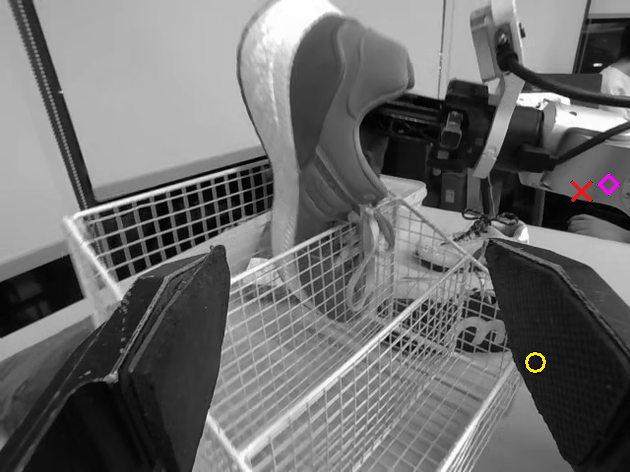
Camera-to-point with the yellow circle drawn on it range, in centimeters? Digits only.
7.8
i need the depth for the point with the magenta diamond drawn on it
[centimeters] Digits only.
24.0
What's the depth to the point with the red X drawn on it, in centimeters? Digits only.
25.0
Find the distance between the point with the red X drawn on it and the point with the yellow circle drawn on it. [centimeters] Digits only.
21.9
